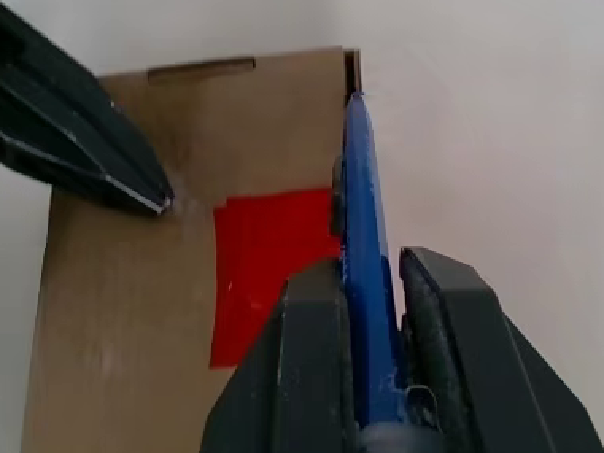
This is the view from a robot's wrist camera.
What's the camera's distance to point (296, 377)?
The camera is 2.6 in from point (296, 377).
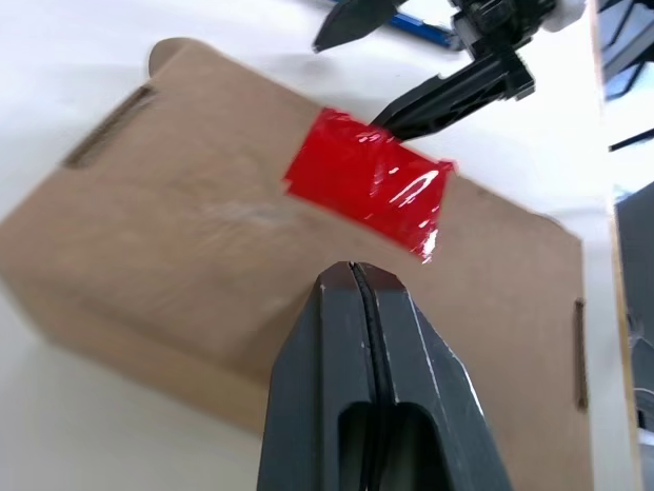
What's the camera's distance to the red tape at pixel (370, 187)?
The camera is 5.2 in from the red tape at pixel (370, 187).
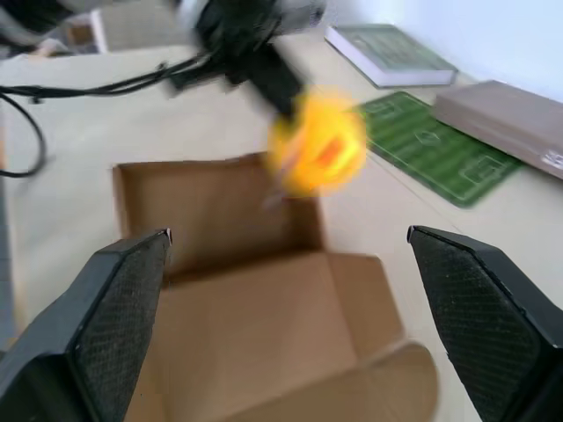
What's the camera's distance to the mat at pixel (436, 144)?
The camera is 19.5 in from the mat at pixel (436, 144).
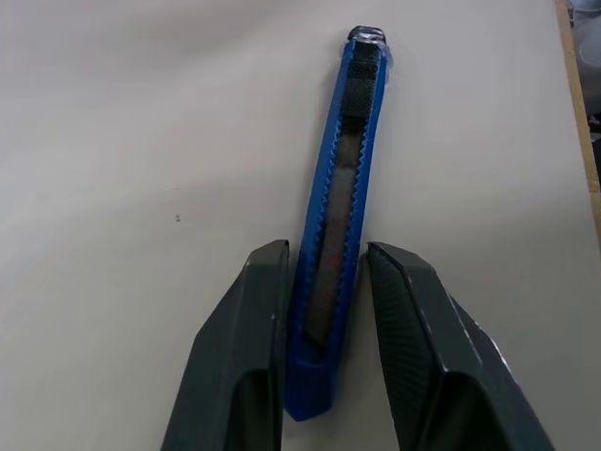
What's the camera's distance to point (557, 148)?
The camera is 4.1 in from point (557, 148).
